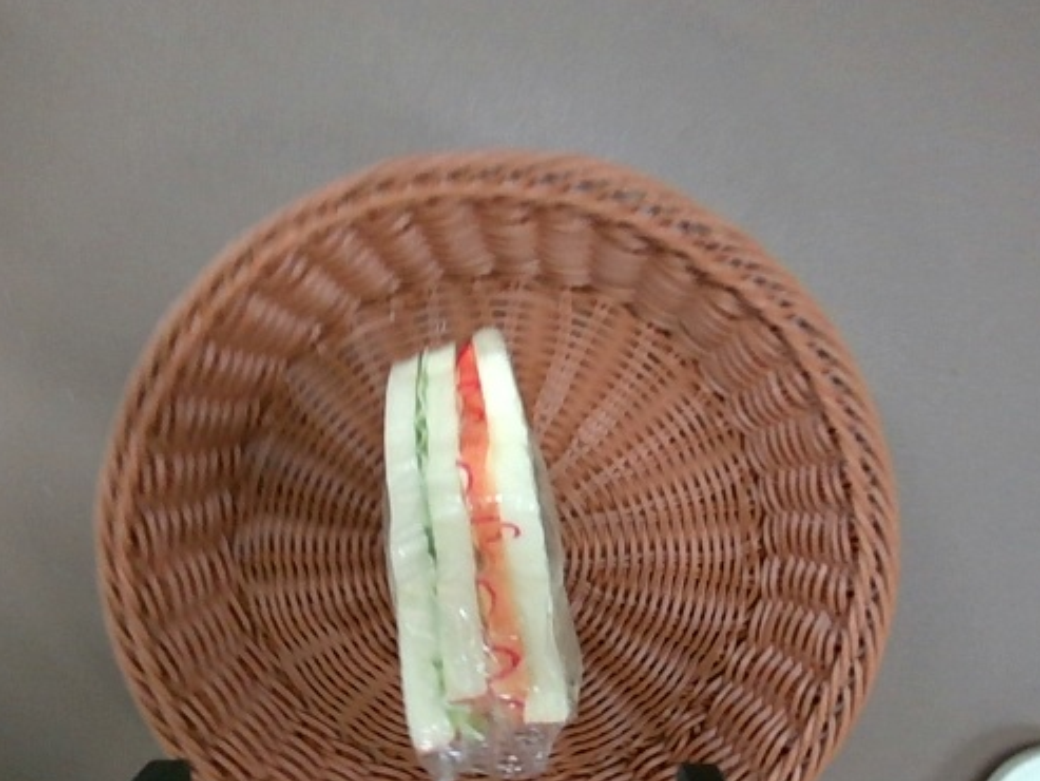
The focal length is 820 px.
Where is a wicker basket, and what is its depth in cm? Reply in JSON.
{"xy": [224, 632], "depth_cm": 34.1}
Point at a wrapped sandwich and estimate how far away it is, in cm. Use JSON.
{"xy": [471, 554], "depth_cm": 24.8}
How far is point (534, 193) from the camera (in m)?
0.27
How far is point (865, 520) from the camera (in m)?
0.28
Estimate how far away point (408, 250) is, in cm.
30.0
